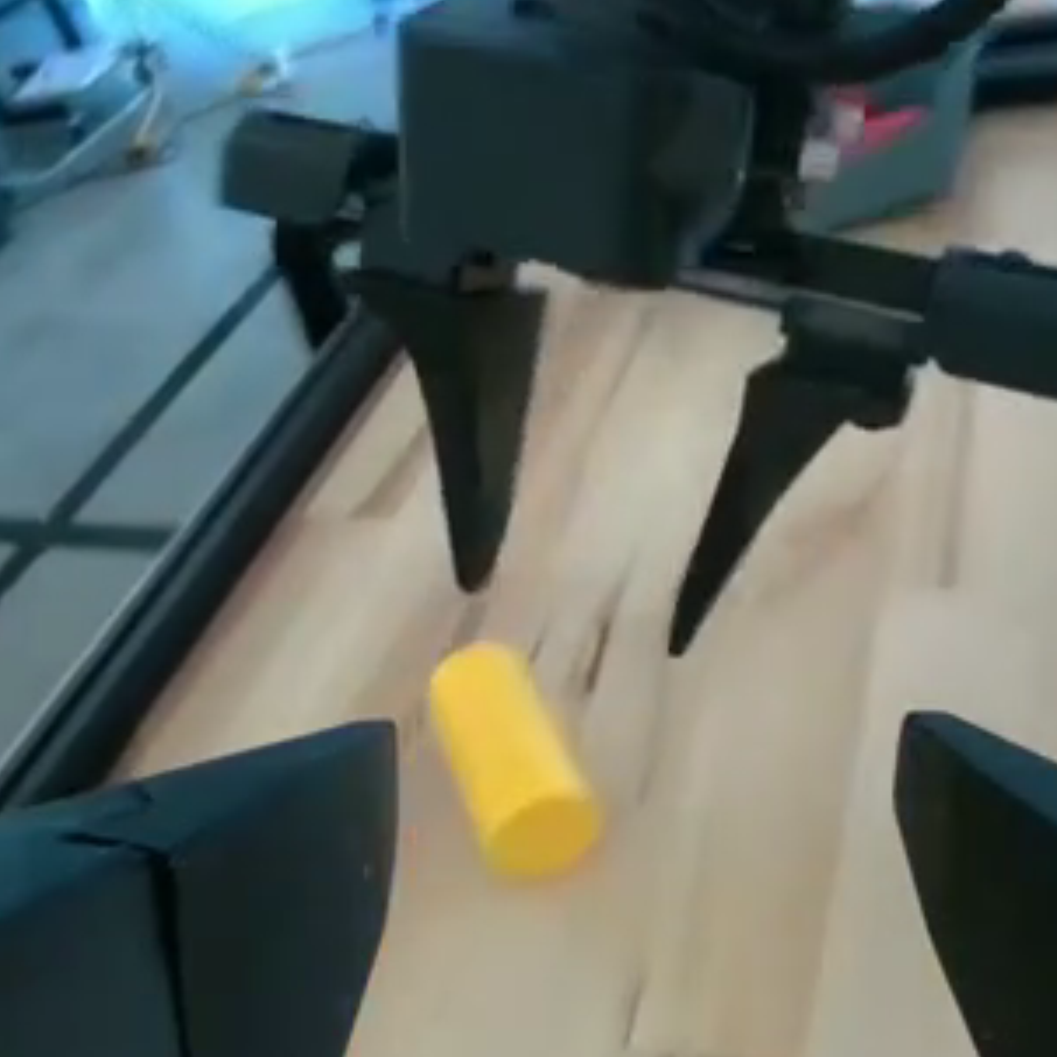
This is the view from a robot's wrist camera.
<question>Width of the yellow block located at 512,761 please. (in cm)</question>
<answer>about 3.2 cm</answer>
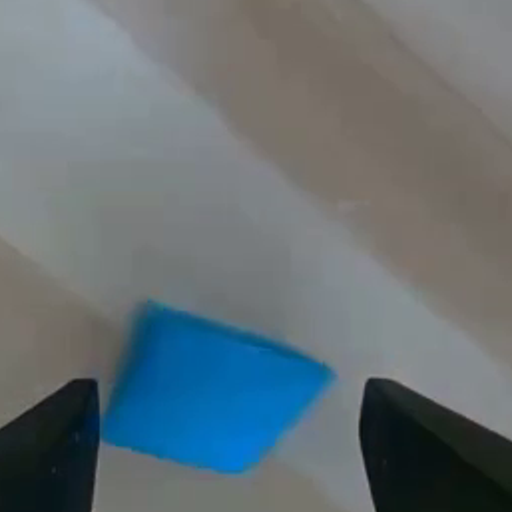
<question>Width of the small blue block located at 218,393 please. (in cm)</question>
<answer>about 3.8 cm</answer>
